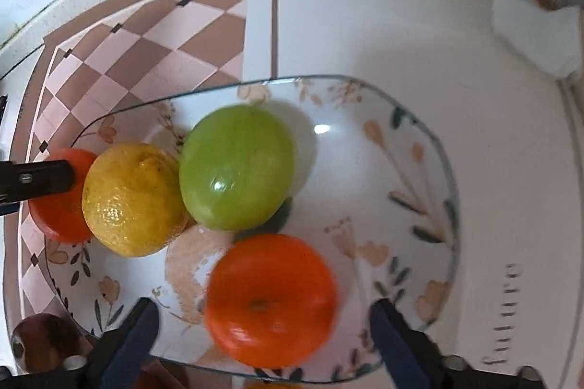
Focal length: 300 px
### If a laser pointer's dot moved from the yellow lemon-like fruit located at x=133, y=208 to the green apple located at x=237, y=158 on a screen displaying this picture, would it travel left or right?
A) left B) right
B)

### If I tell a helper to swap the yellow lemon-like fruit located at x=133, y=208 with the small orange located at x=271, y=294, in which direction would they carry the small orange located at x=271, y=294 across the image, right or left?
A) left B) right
A)

